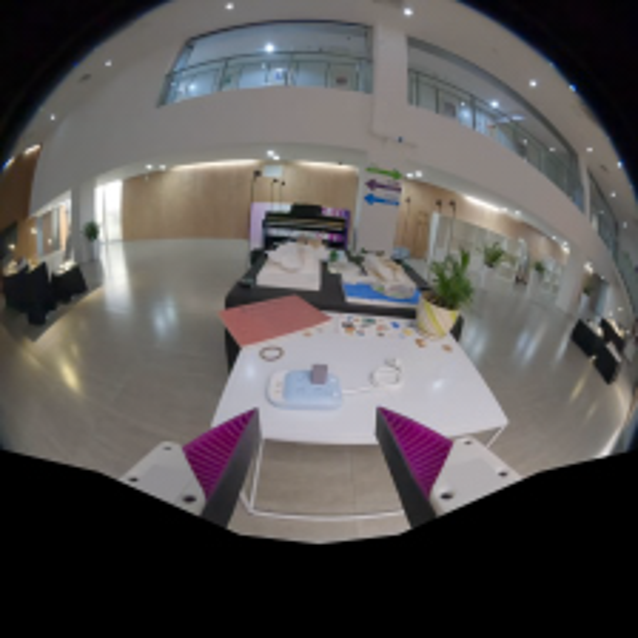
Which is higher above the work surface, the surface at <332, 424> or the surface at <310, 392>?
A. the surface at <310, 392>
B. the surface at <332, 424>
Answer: A
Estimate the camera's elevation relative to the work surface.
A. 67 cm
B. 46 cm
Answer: B
